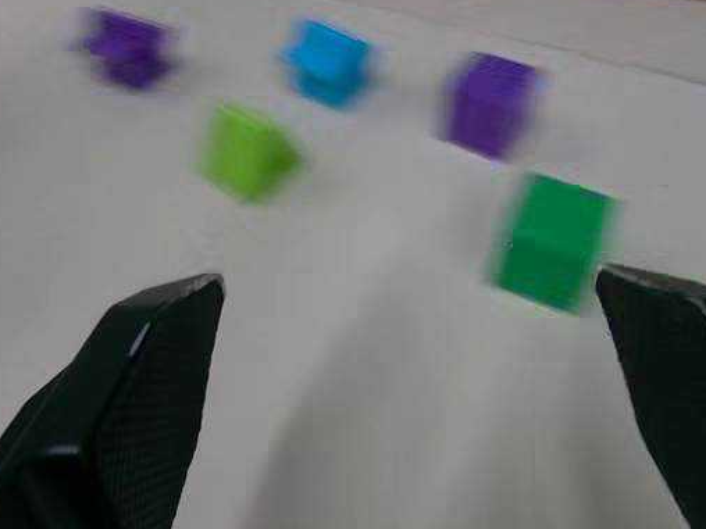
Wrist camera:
Which of pixel (209, 353) and pixel (513, 432) is at the front, depth-wise? Pixel (209, 353).
How much is the distance from pixel (131, 360) to the dark green block at (552, 239)? About 132 mm.
How far away from the viewer does the dark green block at (552, 239) sit? About 163 mm.
Say which is more distant from the camera: pixel (131, 360) or pixel (419, 494). Pixel (419, 494).
Estimate depth: pixel (690, 471). About 75 mm.
is the camera less than 200 mm away from pixel (688, 478)
Return a boolean. True
What distance is pixel (102, 335) from the camera at? About 69 mm.
Kindly provide the distance between pixel (690, 471) and pixel (209, 353). About 76 mm.
